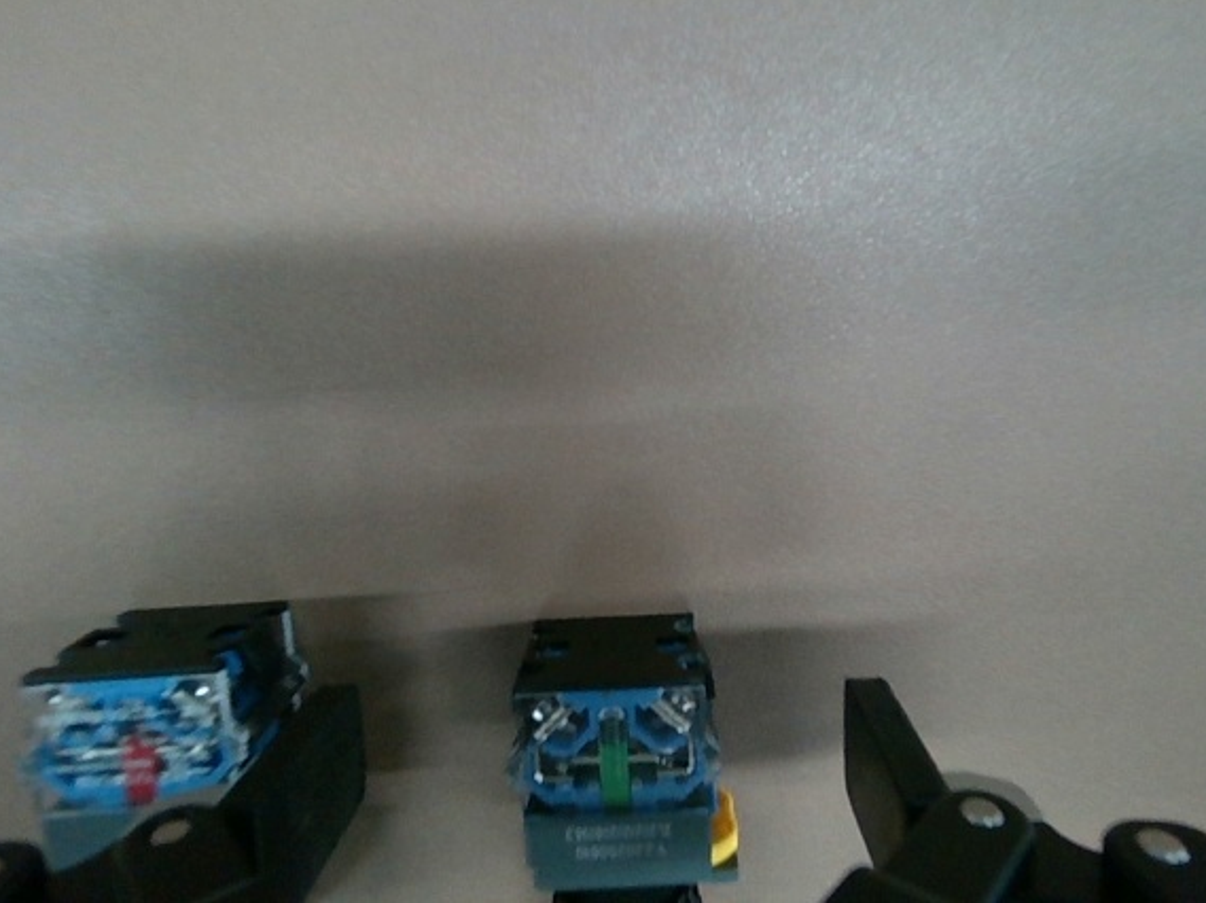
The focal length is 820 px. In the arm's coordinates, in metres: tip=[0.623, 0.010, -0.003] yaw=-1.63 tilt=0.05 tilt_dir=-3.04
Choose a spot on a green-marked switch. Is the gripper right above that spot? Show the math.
Green-marked switch: pixel (611, 755)
Where the gripper would land: (603, 696)
Gap right in the image ≈ 0.003 m
Gap up in the image ≈ 0.001 m
Image right, in the arm's axes = (cos(yaw), sin(yaw)) = (cos(-1.63), sin(-1.63)) = (-0.059, -0.998)
Image up, in the arm's axes = (-sin(yaw), cos(yaw)) = (0.998, -0.059)
Move = gap right × image right + gap up × image up = 0.003 × (-0.059, -0.998) + 0.001 × (0.998, -0.059) = (0.001, -0.003) m
Target = tip + move = (0.623, 0.010) + (0.001, -0.003) = (0.624, 0.007) m
Length of the move = √(0.001² + (-0.003)²) = 0.003 m
Lined up (within 0.02 m)? 0.003 < 0.02, so yes
